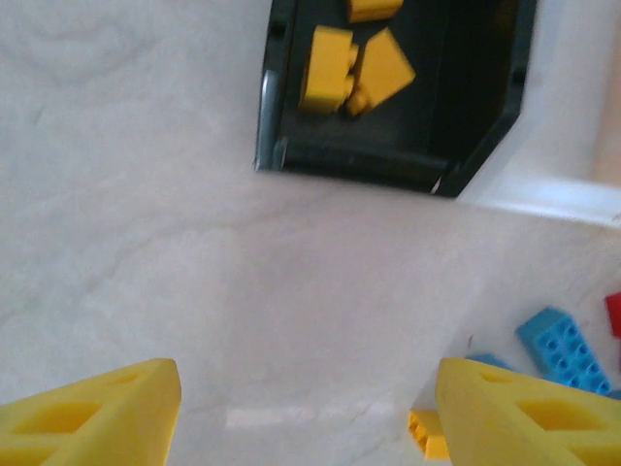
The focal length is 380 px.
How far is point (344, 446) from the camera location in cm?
26.4

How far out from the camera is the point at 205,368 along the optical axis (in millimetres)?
249

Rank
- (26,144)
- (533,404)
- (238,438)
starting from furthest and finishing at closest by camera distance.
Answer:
(238,438) > (26,144) > (533,404)

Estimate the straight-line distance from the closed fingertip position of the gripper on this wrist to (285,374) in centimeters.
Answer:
17.3

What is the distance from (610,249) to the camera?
27.3 centimetres

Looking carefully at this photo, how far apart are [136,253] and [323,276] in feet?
0.394

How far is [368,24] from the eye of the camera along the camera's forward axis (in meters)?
0.240

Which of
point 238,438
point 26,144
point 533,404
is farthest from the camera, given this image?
point 238,438

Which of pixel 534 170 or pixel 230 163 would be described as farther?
pixel 534 170

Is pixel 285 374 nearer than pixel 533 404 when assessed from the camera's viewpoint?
No

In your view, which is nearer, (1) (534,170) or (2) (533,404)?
(2) (533,404)

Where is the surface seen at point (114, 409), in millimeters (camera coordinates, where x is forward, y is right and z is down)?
(66, -33, 31)

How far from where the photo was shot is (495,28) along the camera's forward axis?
0.624 ft

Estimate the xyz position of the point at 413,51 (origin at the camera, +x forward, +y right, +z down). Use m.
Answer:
(0.245, 0.070, -0.118)

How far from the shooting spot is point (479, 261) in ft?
0.863

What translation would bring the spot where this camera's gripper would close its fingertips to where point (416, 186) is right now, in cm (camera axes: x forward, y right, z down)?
(12.7, 6.4, -6.3)

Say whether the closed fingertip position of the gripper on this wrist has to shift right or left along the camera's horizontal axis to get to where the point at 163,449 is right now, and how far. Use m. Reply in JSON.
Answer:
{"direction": "left", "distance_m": 0.032}

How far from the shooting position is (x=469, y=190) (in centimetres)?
21.8

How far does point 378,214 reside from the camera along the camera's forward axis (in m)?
0.253

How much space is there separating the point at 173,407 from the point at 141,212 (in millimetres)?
173

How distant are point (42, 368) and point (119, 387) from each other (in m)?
0.216

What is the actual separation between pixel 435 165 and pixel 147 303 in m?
0.193

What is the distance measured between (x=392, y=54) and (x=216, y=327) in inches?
7.73

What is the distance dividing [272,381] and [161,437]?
0.590 feet

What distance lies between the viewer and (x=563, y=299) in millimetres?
272

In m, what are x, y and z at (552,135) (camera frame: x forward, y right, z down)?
(0.260, 0.171, -0.068)

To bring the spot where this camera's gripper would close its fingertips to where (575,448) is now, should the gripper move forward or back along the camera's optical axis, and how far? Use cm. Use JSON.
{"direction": "back", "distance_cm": 3.7}
